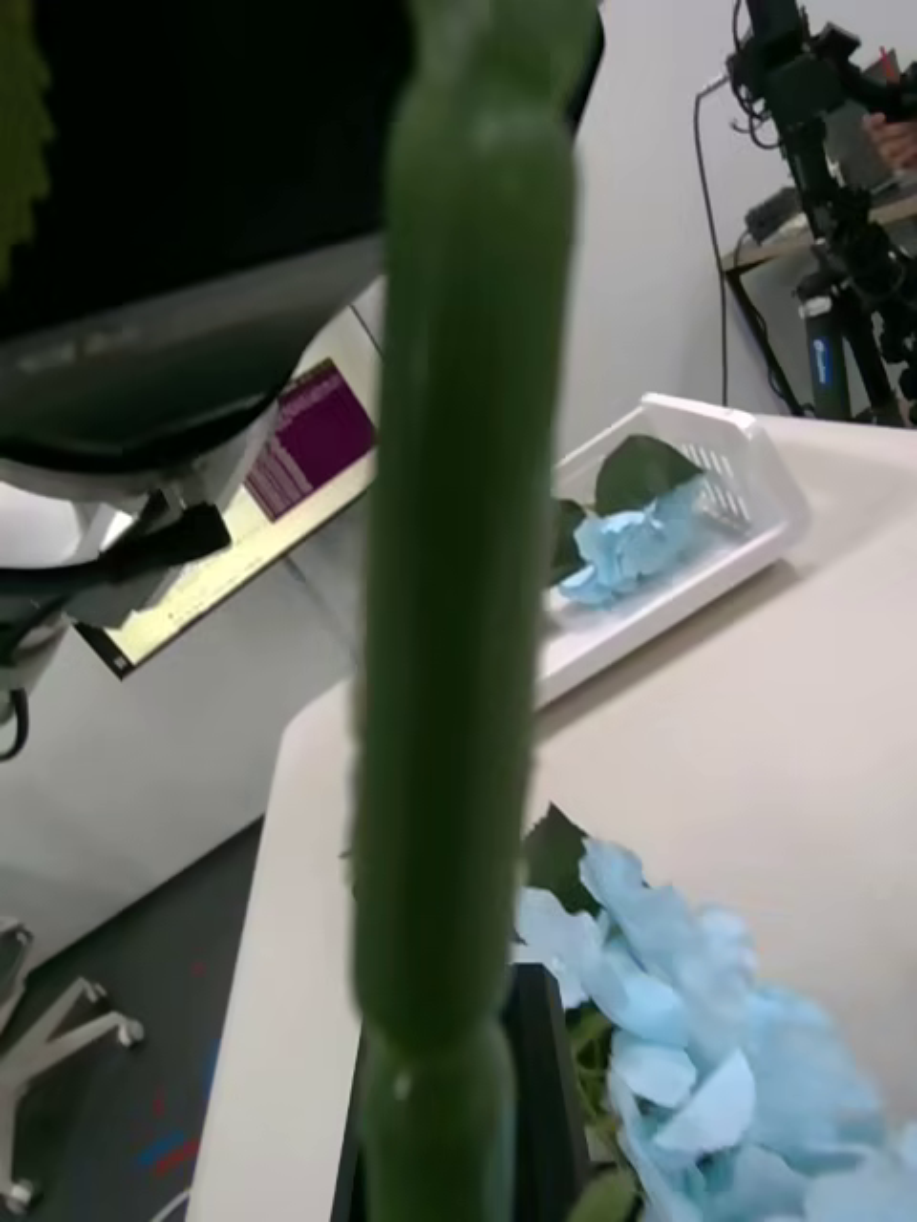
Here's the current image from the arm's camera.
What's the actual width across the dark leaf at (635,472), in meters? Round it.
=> 0.08 m
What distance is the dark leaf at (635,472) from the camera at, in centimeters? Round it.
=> 68 cm
